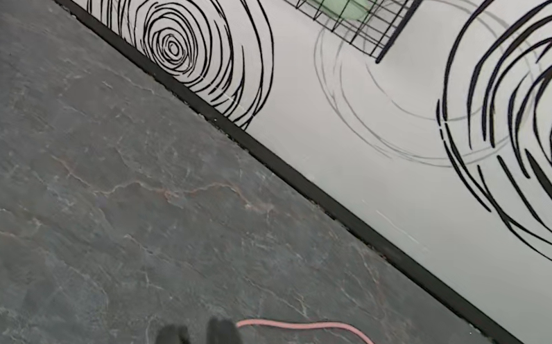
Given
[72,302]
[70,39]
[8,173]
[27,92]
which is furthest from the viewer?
[70,39]

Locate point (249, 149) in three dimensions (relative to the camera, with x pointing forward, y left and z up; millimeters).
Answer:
(626, 40, 31)

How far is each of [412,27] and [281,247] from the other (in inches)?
10.09

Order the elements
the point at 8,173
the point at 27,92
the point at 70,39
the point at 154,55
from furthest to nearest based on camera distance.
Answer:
the point at 154,55
the point at 70,39
the point at 27,92
the point at 8,173

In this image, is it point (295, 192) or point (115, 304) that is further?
point (295, 192)

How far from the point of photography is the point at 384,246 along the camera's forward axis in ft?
2.022

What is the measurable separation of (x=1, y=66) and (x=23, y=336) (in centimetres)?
31.2

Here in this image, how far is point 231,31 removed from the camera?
56.8cm

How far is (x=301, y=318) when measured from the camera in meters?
0.512

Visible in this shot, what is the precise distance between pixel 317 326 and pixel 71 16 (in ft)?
1.616

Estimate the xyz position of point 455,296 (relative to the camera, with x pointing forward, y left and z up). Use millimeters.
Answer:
(611, -197, -125)

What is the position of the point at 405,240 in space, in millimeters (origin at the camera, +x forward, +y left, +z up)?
(619, -147, -70)

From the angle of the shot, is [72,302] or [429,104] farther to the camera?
[429,104]

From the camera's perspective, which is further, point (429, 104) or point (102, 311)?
point (429, 104)

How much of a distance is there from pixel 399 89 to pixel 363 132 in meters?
0.070

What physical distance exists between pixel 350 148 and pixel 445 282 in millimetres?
184

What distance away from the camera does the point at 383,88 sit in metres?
0.519

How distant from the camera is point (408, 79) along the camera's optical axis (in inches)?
19.66

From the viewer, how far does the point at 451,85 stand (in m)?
0.482

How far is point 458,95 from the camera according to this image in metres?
0.484

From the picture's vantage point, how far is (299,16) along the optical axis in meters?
0.515

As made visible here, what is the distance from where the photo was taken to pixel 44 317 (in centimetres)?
41.6

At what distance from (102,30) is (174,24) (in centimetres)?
12.7
